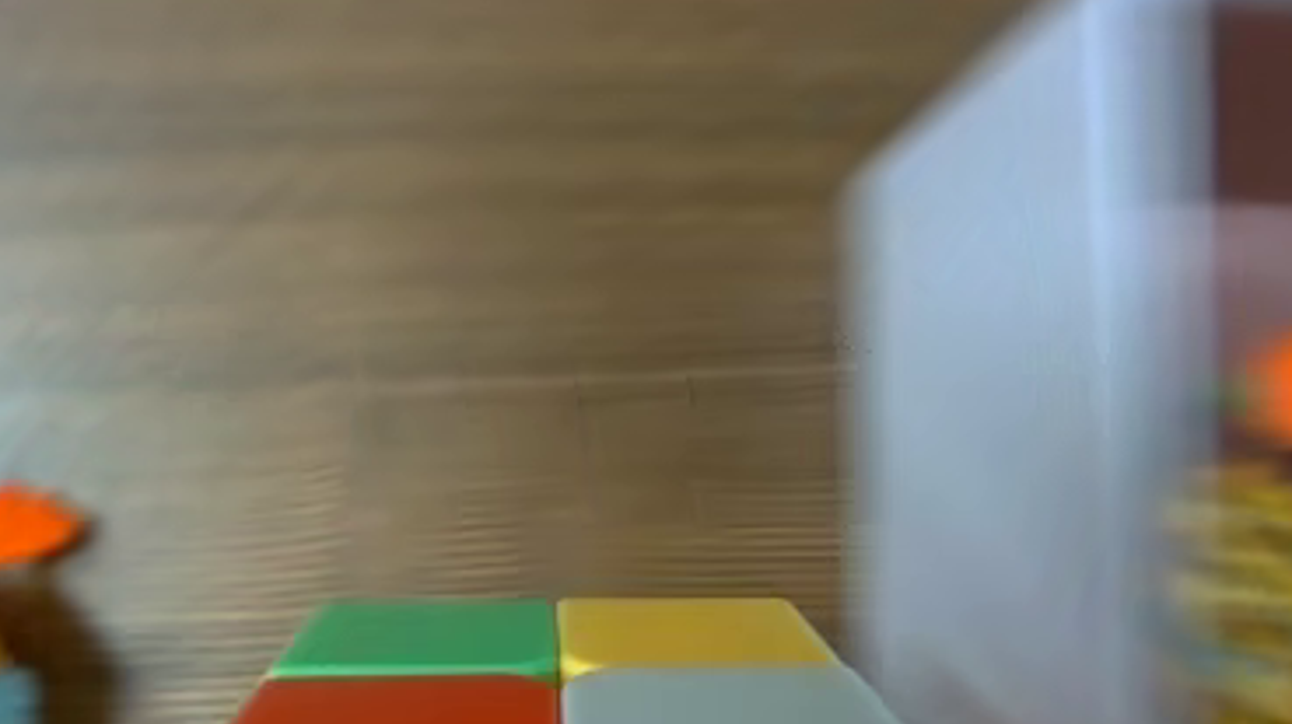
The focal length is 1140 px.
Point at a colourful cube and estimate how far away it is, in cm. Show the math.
Position in the image: (617, 631)
Edges: (561, 638), (806, 625)
Span in pixels = √((806 − 561)² + (638 − 625)²) = 245 px
Physical span ≈ 2.3 cm
Distance = focal length × physical span ÷ span in pixels = 1140 × 2.3 ÷ 245 = 10.7 cm
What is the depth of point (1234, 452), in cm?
20.2
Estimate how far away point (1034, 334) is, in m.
0.14
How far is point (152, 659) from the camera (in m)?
0.20
